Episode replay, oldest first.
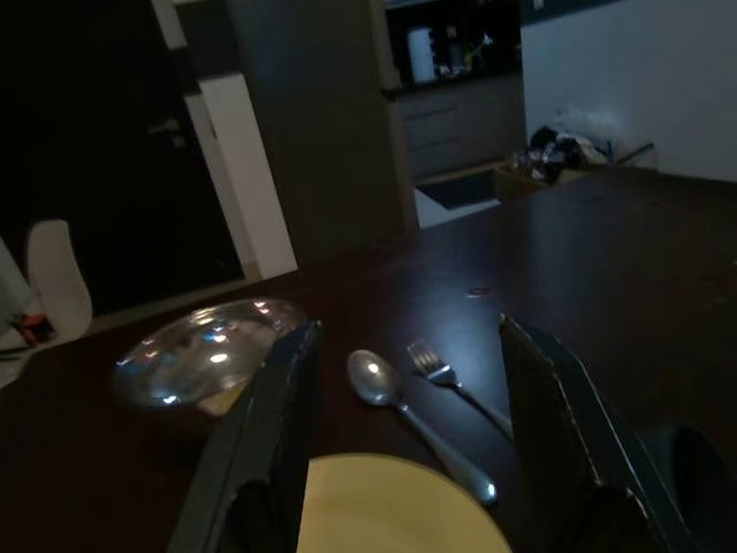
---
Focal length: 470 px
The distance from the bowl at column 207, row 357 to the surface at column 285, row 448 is 40.9cm.
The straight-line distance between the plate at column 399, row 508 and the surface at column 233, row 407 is 25.1cm.
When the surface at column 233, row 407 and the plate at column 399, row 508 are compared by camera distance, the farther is the plate at column 399, row 508.
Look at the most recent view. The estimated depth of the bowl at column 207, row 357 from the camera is 45.4cm.
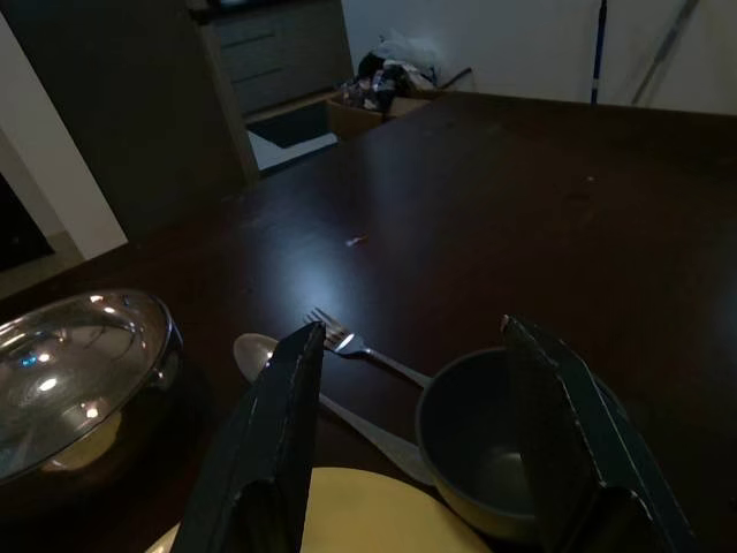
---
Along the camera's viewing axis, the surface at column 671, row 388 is 28.2cm out.
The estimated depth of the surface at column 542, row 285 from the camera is 38.5cm.
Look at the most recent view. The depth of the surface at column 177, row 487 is 28.5cm.
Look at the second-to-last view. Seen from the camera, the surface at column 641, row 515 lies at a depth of 6.0cm.
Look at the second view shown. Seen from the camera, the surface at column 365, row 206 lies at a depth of 56.4cm.
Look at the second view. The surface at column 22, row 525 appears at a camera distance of 28.3cm.
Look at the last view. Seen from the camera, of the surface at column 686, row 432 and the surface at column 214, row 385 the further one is the surface at column 214, row 385.
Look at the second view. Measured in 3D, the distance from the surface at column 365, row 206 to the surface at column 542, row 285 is 24.9cm.
